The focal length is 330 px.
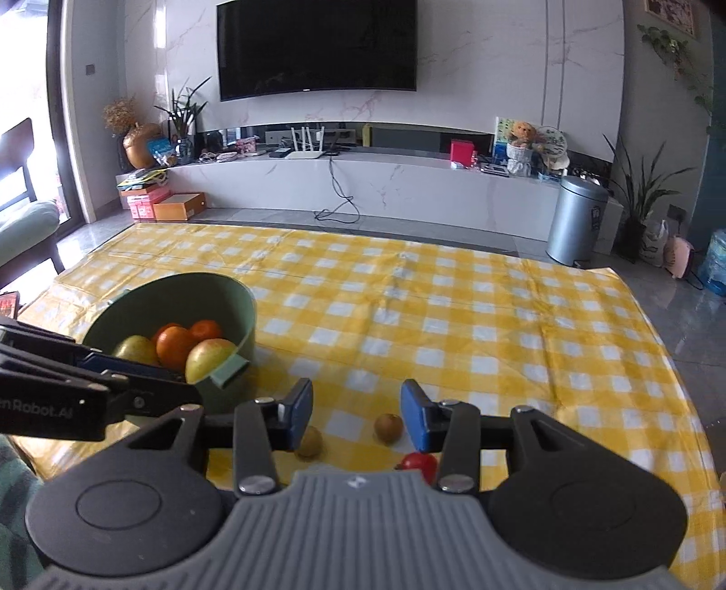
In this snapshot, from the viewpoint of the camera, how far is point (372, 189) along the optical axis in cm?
171.7

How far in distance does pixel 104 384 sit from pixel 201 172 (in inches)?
86.48

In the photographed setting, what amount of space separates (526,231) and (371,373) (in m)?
1.596

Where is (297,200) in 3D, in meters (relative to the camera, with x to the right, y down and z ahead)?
(-0.338, -0.597, 1.849)

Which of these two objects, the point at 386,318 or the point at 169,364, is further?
the point at 386,318

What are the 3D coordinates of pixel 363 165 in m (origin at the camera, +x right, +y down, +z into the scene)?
(0.032, -0.722, 1.658)

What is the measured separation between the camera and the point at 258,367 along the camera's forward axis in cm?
35.7

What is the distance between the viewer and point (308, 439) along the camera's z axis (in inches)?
10.37

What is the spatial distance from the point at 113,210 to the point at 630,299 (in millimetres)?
3235

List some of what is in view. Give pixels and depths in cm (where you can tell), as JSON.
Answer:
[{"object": "yellow checked tablecloth", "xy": [454, 318], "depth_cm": 42.7}, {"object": "brown fruits", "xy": [310, 443]}, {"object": "green bowl", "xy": [236, 291], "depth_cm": 35.1}, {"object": "tomato", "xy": [418, 461]}]

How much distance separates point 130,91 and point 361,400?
3004 millimetres

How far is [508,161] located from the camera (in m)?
1.584

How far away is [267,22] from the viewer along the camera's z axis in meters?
1.391

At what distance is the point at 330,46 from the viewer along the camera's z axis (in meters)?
1.433

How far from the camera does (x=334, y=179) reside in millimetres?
1733

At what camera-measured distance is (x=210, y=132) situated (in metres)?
2.025

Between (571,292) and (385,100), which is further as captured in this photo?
(385,100)

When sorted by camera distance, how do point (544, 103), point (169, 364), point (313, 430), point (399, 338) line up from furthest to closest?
point (544, 103) → point (399, 338) → point (169, 364) → point (313, 430)
